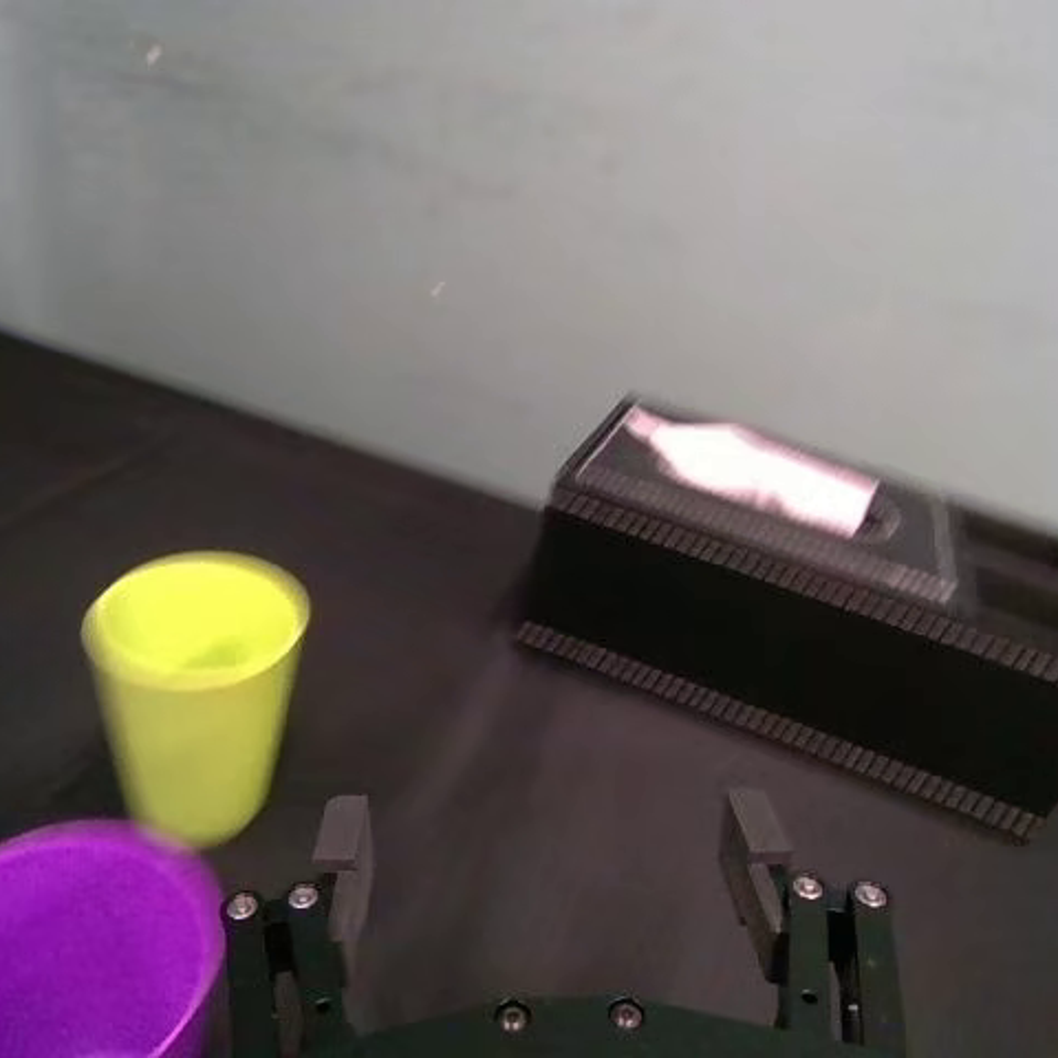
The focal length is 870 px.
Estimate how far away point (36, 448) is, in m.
0.508
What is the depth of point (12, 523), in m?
0.440
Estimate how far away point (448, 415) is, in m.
0.854
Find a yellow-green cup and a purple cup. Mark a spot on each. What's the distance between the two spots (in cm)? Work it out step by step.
Yellow-green cup: at (195, 682), depth ≈ 24.6 cm
Purple cup: at (29, 946), depth ≈ 20.1 cm
Difference across the image ≈ 6.0 cm
Depth difference = 24.6 - 20.1 = 4.5 cm
Straight-line distance = √(difference across the image² + depth difference²) = √(6.0² + 4.5²) = 7.5 cm
